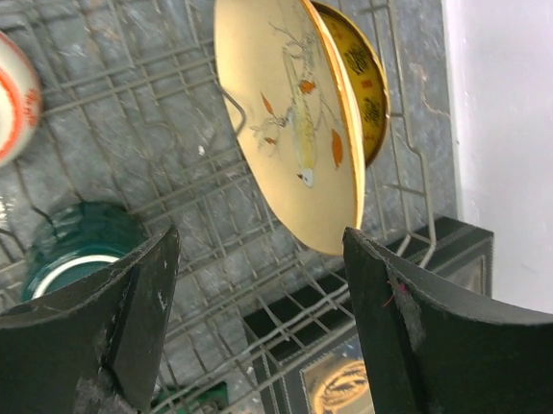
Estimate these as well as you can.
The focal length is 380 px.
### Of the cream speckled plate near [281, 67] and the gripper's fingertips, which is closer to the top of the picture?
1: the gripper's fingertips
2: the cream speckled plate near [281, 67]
2

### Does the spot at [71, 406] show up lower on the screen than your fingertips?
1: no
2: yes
2

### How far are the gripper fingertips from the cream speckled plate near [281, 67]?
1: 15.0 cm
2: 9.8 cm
1

